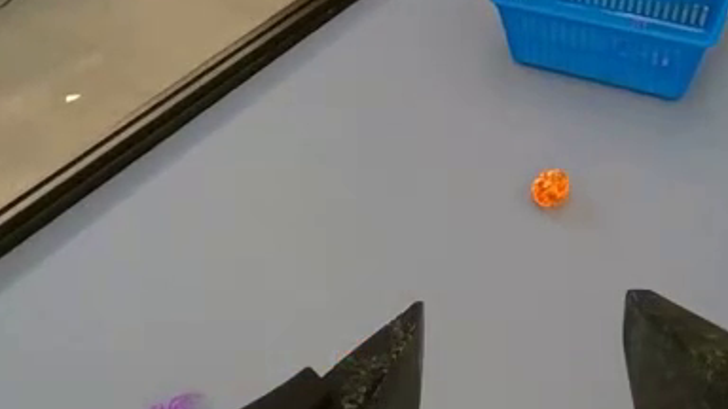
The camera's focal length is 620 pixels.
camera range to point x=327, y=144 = 0.43 m
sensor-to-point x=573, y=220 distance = 0.35 m
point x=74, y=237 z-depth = 0.41 m
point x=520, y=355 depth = 0.30 m
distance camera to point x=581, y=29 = 0.39 m
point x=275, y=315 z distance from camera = 0.34 m
